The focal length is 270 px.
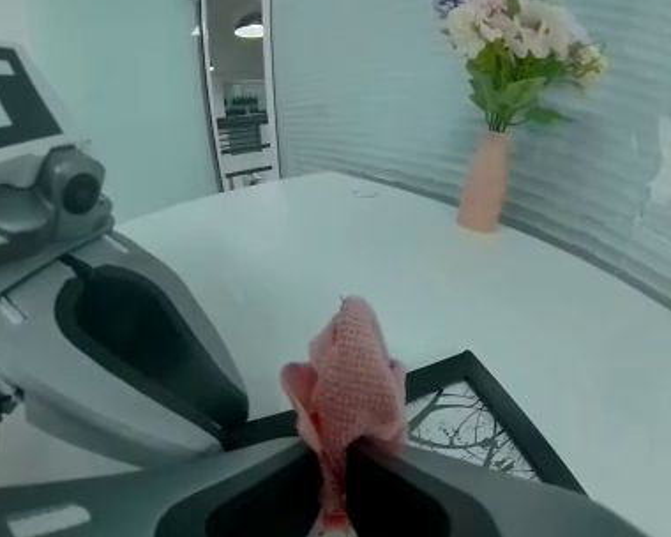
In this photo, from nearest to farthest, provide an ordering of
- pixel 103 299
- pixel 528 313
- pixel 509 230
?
pixel 103 299 → pixel 528 313 → pixel 509 230

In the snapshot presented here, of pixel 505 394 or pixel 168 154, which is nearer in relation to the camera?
pixel 505 394

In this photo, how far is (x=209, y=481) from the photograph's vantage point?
0.053 metres

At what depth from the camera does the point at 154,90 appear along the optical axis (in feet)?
3.693

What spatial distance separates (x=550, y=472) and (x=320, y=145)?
751 mm

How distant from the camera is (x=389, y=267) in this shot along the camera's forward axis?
25.8 centimetres

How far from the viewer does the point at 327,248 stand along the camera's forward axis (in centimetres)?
29.3

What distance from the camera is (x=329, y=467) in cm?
8.6

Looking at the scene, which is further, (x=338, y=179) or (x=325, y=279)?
(x=338, y=179)

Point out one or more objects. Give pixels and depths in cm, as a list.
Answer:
- pink cloth [345, 370]: 9.9 cm

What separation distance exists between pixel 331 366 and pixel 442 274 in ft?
0.597

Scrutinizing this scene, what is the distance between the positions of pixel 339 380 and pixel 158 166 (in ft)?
5.363

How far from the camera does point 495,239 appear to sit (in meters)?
0.321

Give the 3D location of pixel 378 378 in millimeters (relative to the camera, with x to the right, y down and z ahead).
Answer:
(17, 42, 95)

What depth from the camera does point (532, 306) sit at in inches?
8.05

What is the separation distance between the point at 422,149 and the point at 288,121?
47.5cm

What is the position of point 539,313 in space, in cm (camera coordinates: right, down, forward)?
(17.7, 3.4, 19.6)

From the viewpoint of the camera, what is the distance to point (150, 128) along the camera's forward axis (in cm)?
118.3
